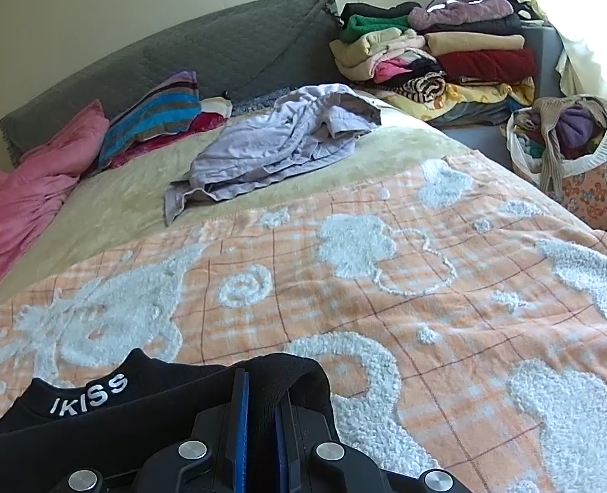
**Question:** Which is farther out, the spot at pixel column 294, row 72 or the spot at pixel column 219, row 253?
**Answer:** the spot at pixel column 294, row 72

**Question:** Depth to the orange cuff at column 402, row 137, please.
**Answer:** I can't see the orange cuff here.

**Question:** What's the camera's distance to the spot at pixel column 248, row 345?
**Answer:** 30.7 centimeters

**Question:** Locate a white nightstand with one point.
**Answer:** I'd need a view that shows the white nightstand, and this one doesn't.

